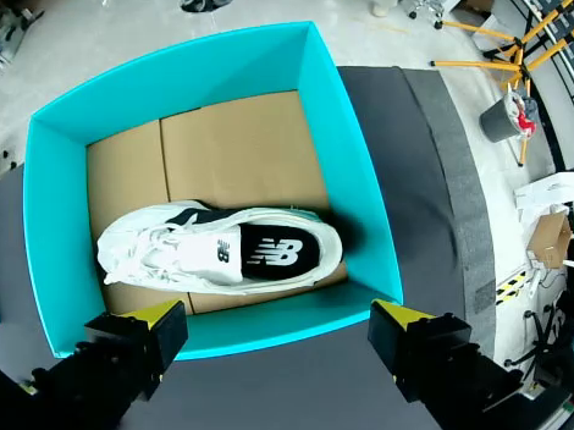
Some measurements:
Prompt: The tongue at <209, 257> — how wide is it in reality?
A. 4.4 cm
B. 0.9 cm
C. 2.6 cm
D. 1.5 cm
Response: A. 4.4 cm

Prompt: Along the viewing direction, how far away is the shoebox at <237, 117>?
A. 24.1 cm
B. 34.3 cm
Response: B. 34.3 cm

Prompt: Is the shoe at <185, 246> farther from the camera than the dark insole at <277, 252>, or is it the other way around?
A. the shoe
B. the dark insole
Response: B. the dark insole

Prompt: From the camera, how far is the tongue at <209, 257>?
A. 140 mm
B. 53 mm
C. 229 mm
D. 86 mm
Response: C. 229 mm

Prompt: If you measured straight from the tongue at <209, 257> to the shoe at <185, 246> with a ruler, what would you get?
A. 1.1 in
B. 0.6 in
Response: A. 1.1 in

